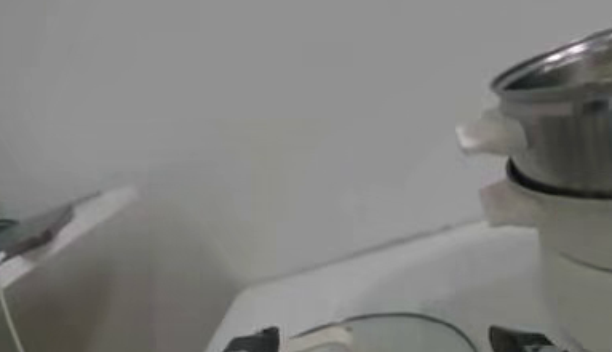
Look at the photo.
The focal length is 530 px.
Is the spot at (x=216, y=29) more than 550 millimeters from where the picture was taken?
yes
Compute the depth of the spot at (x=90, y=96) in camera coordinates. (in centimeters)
Approximately 78.8 centimeters.
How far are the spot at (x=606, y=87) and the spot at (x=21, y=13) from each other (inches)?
They're about 30.0 inches apart.
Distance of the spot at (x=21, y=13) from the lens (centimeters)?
Looks like 77.4 centimeters.
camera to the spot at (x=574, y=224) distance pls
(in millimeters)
Close to 337 millimeters.
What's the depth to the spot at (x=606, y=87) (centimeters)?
Somewhere near 28.0 centimeters.
